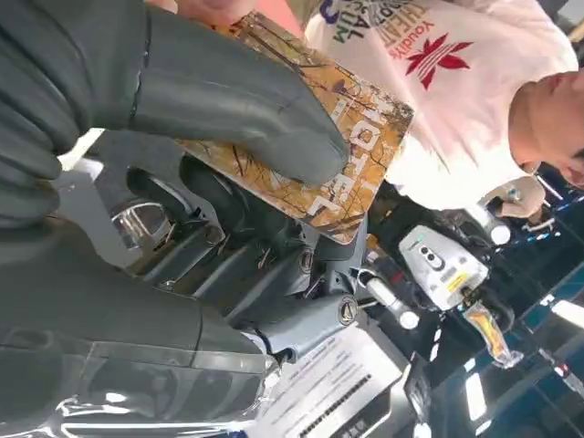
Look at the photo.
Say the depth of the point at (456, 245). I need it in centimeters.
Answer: 174.6 cm.
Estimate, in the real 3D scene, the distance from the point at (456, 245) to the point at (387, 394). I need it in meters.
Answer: 6.064 m.
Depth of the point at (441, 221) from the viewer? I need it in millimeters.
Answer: 1831 mm.
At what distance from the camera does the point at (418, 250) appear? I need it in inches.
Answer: 69.8 in.
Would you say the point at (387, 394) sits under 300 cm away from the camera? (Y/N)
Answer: N.
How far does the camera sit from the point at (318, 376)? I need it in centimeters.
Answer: 727.8 cm.
